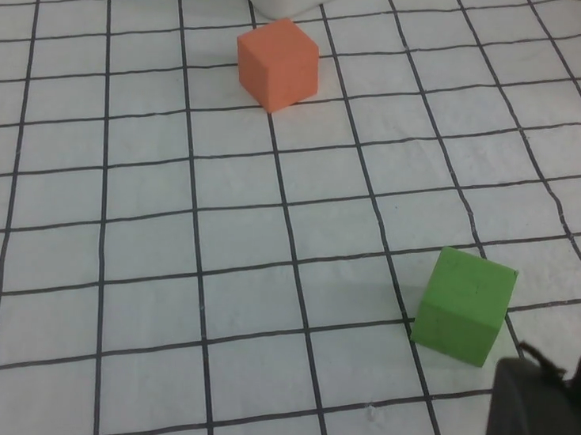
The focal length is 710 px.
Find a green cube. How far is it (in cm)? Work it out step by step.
Pixel: (464, 317)
Opposite edges: (445, 354), (482, 257)
Apparent size = sqrt((482 - 445)**2 + (354 - 257)**2) = 104 px
Real size ~ 4.7 cm
Depth = focal length * real size / apparent size = 710 * 4.7 / 104 = 32.1 cm
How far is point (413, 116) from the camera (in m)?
0.430
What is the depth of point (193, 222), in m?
0.377
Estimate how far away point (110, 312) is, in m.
0.342
